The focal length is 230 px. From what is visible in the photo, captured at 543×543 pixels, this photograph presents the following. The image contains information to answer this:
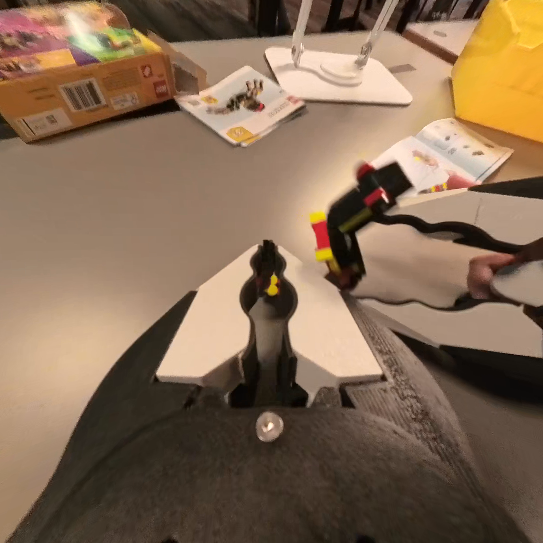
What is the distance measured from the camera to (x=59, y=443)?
118mm

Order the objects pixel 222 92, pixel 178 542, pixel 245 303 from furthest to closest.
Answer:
pixel 222 92
pixel 245 303
pixel 178 542

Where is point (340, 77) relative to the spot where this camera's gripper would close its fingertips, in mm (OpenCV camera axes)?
(110, -295, 211)

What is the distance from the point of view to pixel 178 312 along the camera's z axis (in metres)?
0.085

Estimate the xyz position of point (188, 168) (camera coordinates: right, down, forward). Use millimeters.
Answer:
(-84, -103, 229)

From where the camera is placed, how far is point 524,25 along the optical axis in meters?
0.392

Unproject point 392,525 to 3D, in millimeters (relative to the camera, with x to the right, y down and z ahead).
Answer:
(20, 42, 38)

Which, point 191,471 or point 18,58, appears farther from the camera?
point 18,58

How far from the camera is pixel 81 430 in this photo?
0.053 metres

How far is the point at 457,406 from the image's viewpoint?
15.5cm

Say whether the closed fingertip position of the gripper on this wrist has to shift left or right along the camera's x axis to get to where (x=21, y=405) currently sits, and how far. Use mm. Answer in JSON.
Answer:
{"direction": "left", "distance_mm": 135}

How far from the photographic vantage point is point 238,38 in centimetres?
209.6

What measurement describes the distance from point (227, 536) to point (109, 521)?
0.066ft

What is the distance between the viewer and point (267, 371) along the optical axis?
0.489ft

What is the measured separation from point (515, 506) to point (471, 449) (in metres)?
0.031

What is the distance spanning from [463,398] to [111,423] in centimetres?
20.8

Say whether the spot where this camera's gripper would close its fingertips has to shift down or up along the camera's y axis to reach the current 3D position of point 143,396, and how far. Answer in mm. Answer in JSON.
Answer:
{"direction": "down", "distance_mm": 48}

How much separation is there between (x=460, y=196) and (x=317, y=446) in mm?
149

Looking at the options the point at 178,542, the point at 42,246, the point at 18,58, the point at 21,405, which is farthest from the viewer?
the point at 18,58

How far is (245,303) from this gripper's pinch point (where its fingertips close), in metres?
0.065

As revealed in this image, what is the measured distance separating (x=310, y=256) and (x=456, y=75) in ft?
1.709

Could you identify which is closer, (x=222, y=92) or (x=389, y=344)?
(x=389, y=344)

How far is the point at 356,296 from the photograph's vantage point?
186mm

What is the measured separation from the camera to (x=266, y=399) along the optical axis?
14.1 cm

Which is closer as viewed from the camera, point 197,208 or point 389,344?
point 389,344

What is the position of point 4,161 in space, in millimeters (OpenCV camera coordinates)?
(-234, -97, 200)

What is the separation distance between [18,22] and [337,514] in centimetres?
42.7
